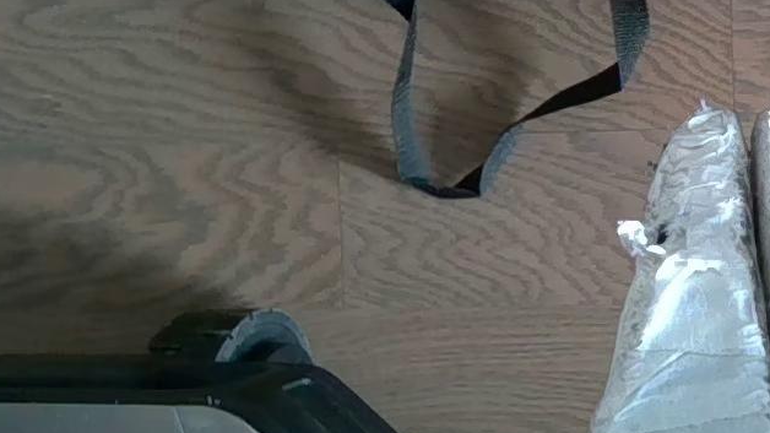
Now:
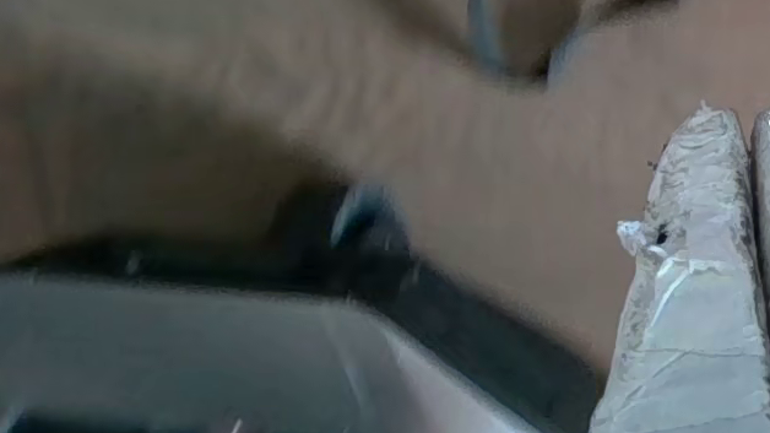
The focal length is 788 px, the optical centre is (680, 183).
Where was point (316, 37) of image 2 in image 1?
[226, 159]
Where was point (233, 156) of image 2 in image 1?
[118, 300]
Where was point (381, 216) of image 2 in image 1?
[284, 353]
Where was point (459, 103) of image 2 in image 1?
[382, 224]
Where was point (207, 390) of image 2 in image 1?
out of view
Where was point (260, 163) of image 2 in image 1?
[149, 307]
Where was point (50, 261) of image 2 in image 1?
out of view
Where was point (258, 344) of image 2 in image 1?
out of view
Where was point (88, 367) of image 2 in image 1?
out of view
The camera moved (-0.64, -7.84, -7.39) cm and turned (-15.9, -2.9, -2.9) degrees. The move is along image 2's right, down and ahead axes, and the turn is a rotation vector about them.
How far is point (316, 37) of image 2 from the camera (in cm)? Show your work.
In image 1: (226, 159)
Lens distortion: small
Without the rotation = (226, 159) rotated by (15.9, 2.9, 2.9) degrees = (263, -87)
Shift in y = -87 - 37 = -124 px
Pixels from centre = -87 - 183 = -270 px
Depth = (focal length * move down - pixels from centre * move ahead) / shift = (788 * (-7.84) - (-270) * (-7.39)) / (-124) = (-6177.92 - 1995.3) / (-124) = -8173.22 / (-124) = 65.9 cm
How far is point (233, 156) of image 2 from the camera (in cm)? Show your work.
In image 1: (118, 300)
Lens distortion: too large to triangulate
Depth by eye ≈ 70.3 cm
